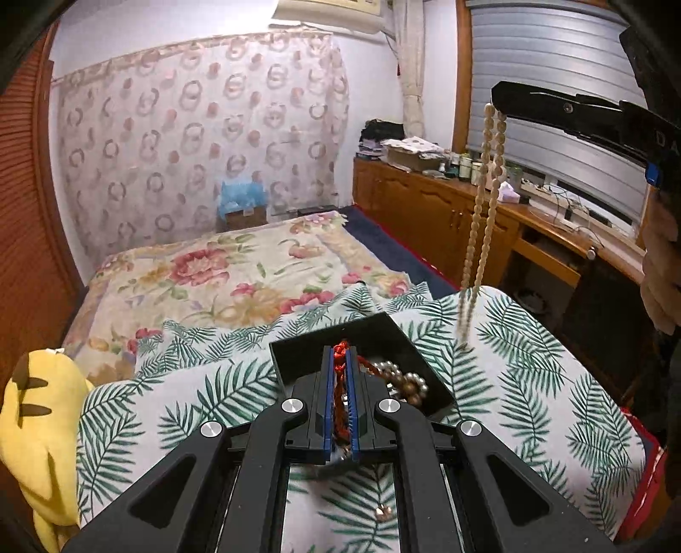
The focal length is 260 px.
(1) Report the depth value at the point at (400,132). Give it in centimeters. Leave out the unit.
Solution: 182.9
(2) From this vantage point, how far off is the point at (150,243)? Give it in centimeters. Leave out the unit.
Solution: 160.6
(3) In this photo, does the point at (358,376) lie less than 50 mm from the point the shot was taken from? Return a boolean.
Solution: False
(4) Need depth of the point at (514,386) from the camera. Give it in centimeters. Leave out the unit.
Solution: 25.7
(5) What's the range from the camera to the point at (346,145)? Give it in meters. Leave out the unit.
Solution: 1.999
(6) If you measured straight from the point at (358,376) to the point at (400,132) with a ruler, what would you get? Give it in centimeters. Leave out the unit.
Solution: 222.9
